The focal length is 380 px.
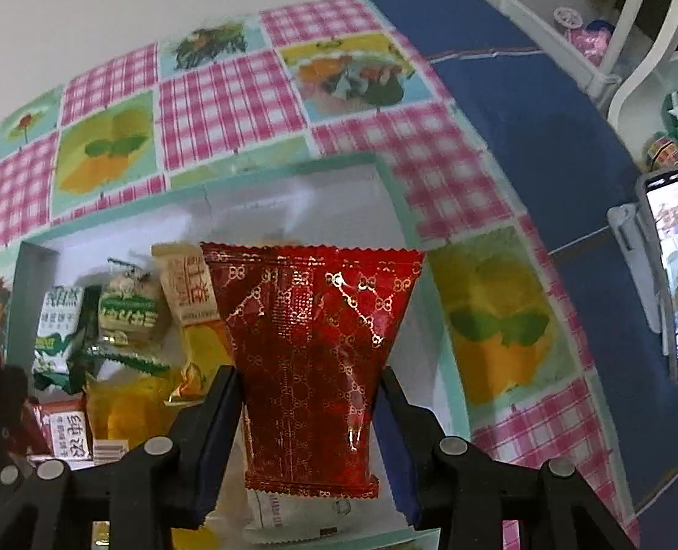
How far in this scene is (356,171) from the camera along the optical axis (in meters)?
0.250

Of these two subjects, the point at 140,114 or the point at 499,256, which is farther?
the point at 140,114

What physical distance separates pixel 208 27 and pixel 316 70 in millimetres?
162

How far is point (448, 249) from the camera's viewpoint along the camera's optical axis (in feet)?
0.809

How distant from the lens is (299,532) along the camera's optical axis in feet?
0.542

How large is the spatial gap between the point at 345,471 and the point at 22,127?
1.588 feet

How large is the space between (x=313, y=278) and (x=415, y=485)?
0.191 ft

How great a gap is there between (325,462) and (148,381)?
127mm

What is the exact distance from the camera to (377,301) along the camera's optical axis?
10.0cm

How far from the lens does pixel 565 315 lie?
22.8 cm

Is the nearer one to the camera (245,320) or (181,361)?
(245,320)

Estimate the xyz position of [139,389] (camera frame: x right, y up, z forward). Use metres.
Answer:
(-0.108, -0.064, 0.177)

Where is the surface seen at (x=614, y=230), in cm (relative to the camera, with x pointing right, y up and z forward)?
(23.7, 3.8, 25.5)

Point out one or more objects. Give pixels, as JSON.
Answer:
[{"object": "stand", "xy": [641, 274]}]

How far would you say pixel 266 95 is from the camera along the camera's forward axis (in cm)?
29.9

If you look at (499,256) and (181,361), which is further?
(499,256)

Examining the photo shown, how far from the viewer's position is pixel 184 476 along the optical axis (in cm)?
6.7

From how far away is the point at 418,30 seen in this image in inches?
13.56
